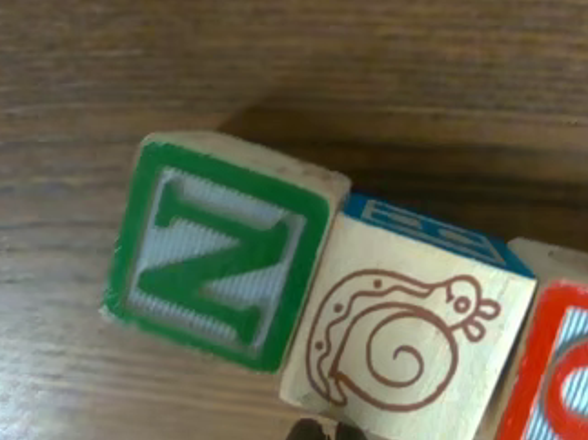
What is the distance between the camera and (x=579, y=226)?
0.107 meters

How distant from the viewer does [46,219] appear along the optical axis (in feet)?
0.411

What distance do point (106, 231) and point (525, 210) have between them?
8.3cm

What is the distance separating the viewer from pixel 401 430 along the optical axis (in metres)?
0.086

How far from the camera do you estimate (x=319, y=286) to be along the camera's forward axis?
86 mm

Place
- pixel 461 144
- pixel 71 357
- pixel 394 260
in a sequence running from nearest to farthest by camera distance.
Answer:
pixel 394 260, pixel 461 144, pixel 71 357

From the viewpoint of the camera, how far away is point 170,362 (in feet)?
0.412

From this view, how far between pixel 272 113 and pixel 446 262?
4.8 cm

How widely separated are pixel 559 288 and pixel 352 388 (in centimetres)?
3.3

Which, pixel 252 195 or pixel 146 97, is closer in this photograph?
pixel 252 195

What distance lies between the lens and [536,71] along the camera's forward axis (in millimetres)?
104

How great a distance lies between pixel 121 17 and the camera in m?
0.116

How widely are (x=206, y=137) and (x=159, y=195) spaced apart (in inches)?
0.78

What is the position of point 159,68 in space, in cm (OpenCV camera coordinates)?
(-2.6, -2.9, 11.7)

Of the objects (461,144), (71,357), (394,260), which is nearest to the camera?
(394,260)

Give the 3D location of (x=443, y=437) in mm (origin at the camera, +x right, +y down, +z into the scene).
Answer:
(22, 32, 86)

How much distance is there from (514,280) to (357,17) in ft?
0.186

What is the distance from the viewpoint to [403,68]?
10.8 cm

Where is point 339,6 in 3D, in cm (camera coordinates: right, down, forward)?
(0.9, -3.9, 10.9)

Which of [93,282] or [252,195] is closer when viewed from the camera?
[252,195]

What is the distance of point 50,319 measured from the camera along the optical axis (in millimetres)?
129

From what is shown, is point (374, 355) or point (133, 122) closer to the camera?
point (374, 355)

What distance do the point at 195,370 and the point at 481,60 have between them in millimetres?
84
